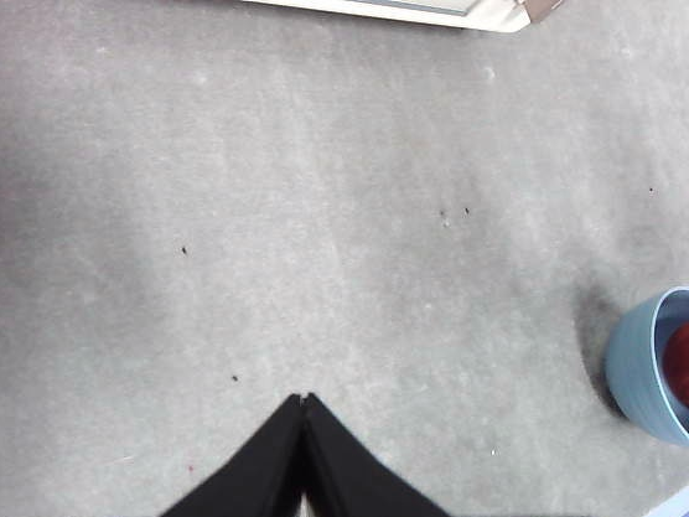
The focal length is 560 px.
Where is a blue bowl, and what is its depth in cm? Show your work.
Pixel: (643, 331)
Edge pixels: (646, 301), (646, 430)
Size in pixels = 430 - 301 = 129 px
Physical size: about 9.3 cm
Depth = focal length * physical size / size in pixels = 560 * 9.3 / 129 = 40.4 cm
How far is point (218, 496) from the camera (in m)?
0.085
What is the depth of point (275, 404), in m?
0.305
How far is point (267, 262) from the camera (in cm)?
32.3
